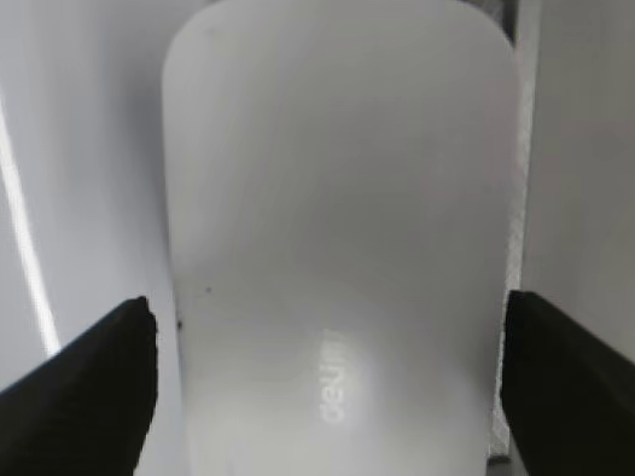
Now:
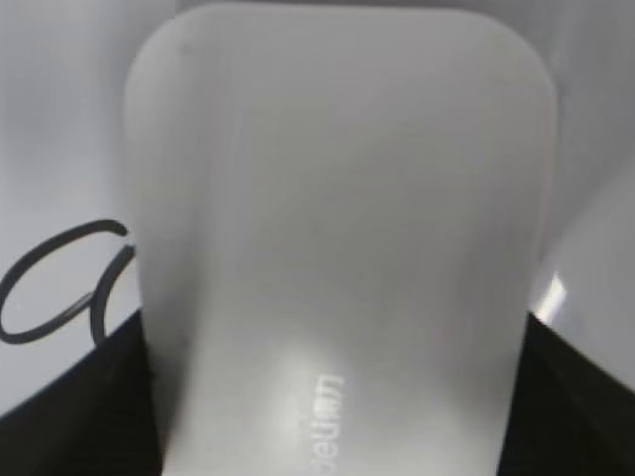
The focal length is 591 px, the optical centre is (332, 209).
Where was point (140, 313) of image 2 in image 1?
on the gripper
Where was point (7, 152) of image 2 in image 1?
out of view
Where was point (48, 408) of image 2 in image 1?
on the gripper
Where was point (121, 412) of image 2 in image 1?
on the gripper
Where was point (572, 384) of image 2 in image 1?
on the gripper
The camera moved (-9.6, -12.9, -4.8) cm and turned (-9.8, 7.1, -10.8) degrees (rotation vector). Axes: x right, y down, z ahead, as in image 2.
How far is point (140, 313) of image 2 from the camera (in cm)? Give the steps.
In image 1: it moves with the camera, so can't triangulate
Depth ≈ 10.6 cm
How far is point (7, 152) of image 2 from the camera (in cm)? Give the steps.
In image 1: out of view, so can't triangulate
Depth ≈ 12.8 cm
